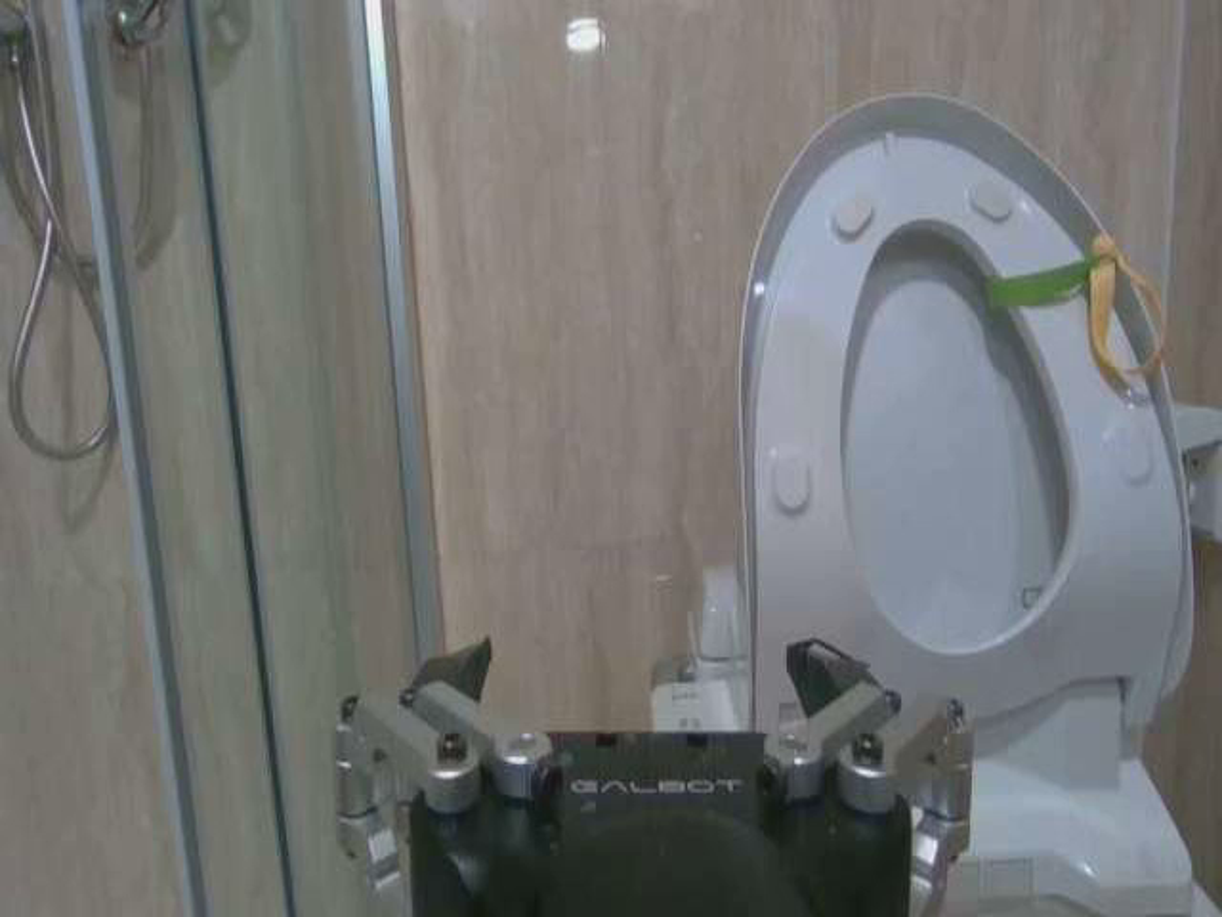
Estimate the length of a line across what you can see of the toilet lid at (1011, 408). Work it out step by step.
Real span ≈ 36.4 cm
Edges: (741, 413), (1170, 406)
Apparent span = √((1170 − 741)² + (413 − 406)²) = 429 px
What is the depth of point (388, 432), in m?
0.844
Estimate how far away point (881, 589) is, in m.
0.607
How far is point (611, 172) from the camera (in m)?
0.844
